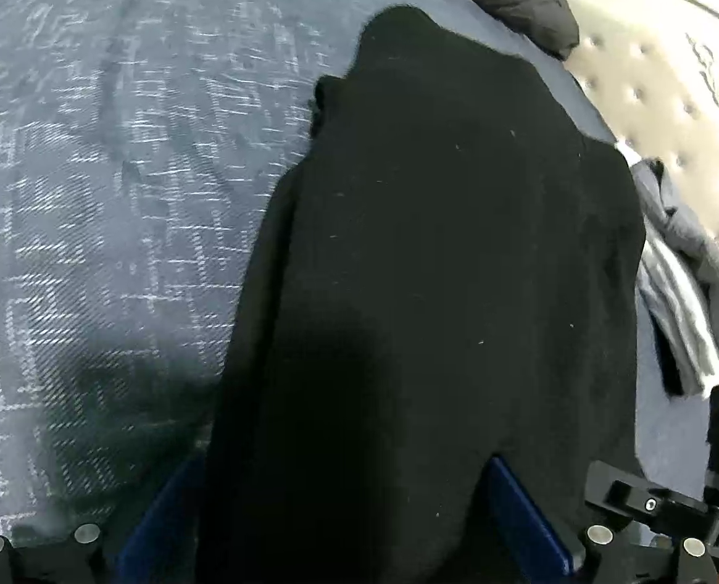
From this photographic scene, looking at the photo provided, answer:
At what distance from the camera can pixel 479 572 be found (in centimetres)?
8.9

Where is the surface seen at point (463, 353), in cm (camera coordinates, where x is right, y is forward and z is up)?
(3.2, 11.2, -1.8)

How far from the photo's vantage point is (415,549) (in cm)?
8.6

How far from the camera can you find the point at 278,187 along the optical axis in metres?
0.13

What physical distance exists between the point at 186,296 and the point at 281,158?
6.7cm

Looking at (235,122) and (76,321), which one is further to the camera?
(235,122)

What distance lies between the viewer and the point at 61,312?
75mm

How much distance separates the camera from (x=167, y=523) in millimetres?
63

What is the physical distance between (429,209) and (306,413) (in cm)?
7.6

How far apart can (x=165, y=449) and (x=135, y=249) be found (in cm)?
5.6

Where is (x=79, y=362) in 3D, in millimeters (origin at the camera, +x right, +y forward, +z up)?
(-70, 75, -15)

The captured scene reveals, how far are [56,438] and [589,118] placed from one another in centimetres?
104.0

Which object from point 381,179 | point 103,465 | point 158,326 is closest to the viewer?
point 103,465

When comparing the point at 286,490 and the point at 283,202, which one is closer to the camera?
the point at 286,490

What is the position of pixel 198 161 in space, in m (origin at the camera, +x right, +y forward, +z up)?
(-0.053, 0.114, 0.045)

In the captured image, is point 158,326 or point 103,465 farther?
point 158,326

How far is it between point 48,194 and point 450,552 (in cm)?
15.9

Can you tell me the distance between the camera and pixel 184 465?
76 millimetres

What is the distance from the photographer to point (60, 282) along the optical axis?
7.7 cm

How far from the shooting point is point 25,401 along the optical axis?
0.06 meters

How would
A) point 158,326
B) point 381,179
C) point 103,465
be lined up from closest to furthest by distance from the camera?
1. point 103,465
2. point 158,326
3. point 381,179

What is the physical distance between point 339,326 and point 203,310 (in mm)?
39

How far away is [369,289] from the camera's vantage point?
10.4 cm
